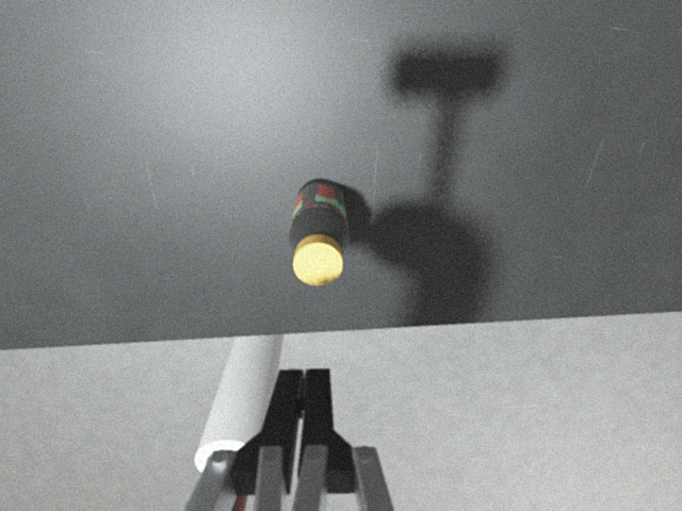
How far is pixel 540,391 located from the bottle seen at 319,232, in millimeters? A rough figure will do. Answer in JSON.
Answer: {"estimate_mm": 1572}
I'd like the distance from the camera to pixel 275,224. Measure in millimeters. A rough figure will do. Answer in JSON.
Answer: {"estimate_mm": 334}
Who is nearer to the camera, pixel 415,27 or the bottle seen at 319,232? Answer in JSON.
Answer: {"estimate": "bottle seen at 319,232"}
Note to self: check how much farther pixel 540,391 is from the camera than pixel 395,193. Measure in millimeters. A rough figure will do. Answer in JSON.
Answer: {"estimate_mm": 1115}
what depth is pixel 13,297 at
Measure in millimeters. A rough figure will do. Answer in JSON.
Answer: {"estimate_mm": 360}
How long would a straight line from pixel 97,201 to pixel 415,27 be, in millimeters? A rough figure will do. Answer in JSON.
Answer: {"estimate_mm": 304}
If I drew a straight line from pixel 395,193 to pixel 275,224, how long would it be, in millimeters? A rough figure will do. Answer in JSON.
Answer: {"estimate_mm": 116}
